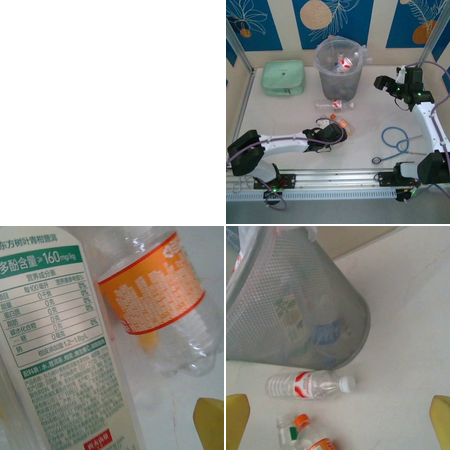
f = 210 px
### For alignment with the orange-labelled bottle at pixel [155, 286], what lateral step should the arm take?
3.5cm to the right

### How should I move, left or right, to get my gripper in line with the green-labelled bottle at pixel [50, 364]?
left

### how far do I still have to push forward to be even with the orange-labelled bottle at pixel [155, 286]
4.2cm

